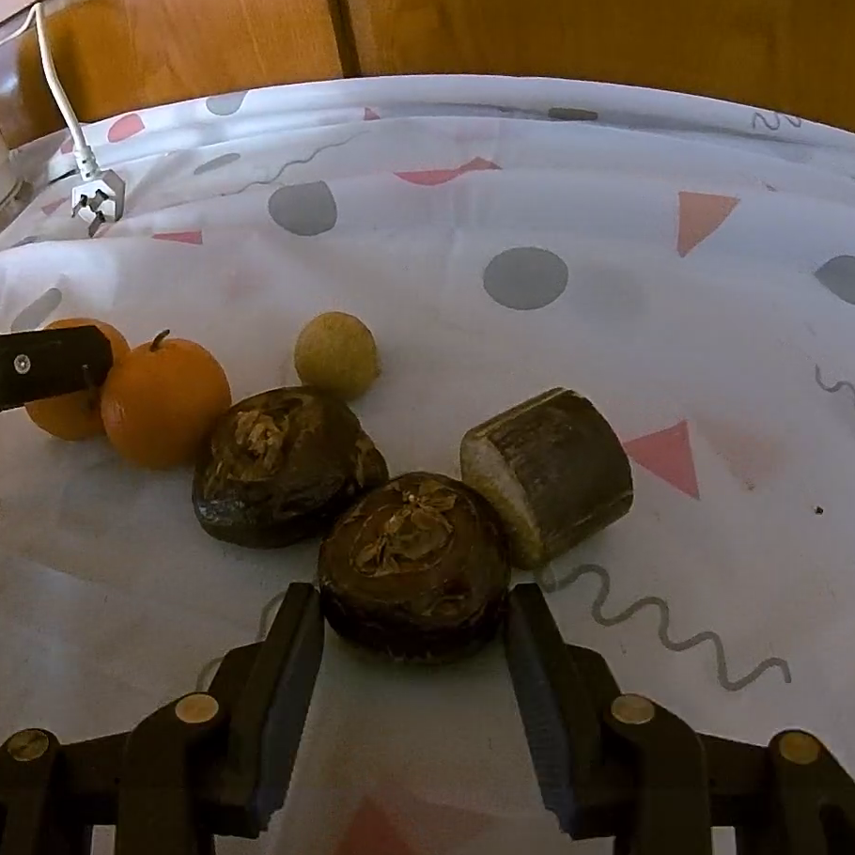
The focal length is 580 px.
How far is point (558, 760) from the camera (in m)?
0.072
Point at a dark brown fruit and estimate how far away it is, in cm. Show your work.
Location: (416, 558)
Edge pixels: (318, 567), (508, 567)
Span in the image = 508 - 318 = 190 px
Actual span ~ 3.9 cm
Distance from the camera = focal length * actual span / span in the image = 580 * 3.9 / 190 = 11.9 cm
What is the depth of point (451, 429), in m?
0.160
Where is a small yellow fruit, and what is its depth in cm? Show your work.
Location: (333, 350)
Edge pixels: (298, 338), (379, 368)
Span in the image = sqrt((379 - 298)**2 + (368 - 338)**2) = 86 px
Actual span ~ 2.5 cm
Distance from the camera = focal length * actual span / span in the image = 580 * 2.5 / 86 = 16.9 cm
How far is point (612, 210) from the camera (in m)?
0.196
